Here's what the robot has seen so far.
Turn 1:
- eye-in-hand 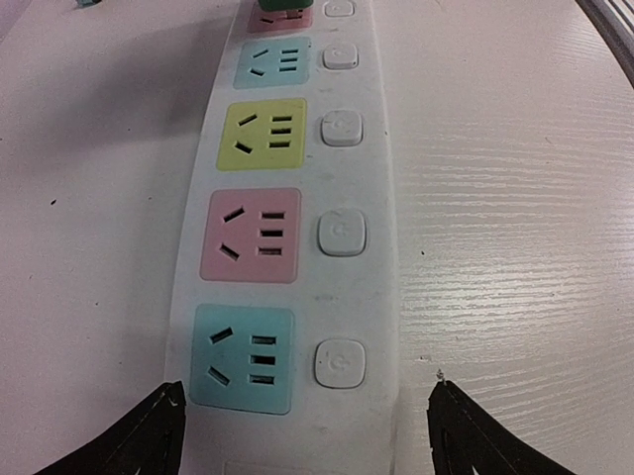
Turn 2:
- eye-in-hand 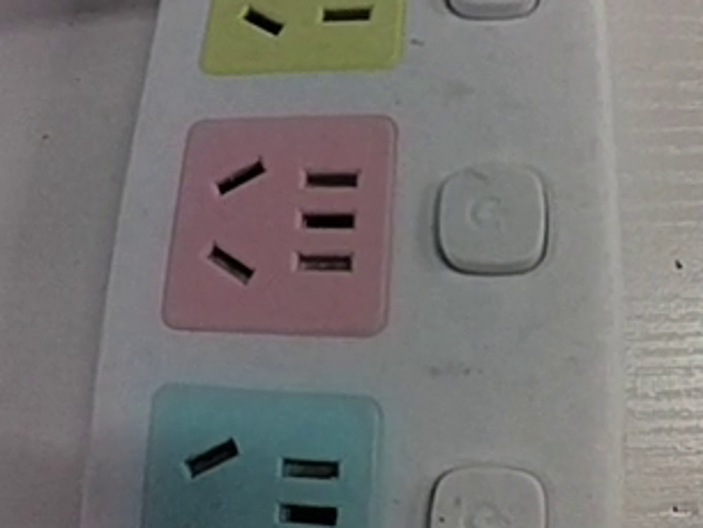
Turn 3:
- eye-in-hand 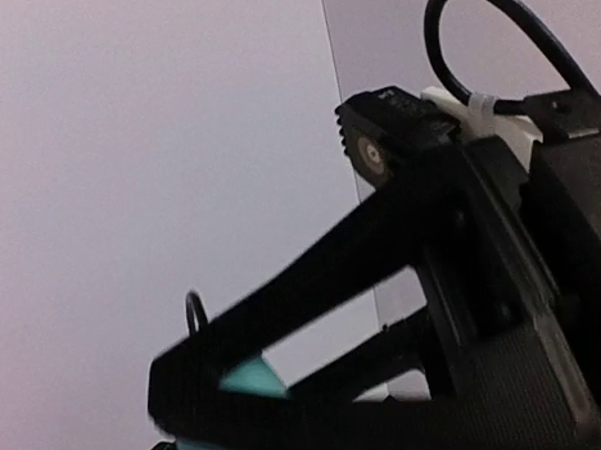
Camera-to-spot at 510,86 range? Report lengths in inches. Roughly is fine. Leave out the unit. 22
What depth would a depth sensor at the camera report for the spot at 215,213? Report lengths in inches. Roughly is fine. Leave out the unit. 22
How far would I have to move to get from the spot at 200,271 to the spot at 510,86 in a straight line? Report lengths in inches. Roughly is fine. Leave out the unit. 20
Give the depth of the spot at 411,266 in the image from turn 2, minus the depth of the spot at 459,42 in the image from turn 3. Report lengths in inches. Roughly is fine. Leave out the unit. -19
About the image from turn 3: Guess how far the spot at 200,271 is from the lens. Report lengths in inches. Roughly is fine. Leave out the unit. 21
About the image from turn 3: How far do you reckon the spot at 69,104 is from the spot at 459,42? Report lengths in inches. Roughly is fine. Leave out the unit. 21
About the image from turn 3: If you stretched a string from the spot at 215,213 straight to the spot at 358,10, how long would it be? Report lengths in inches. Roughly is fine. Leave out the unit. 17
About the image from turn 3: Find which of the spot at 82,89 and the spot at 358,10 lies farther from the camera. spot at 358,10
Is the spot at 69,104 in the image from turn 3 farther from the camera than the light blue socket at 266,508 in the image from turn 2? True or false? true
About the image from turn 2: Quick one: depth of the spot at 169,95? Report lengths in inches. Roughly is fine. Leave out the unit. 5
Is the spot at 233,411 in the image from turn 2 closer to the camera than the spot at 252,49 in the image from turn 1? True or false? true
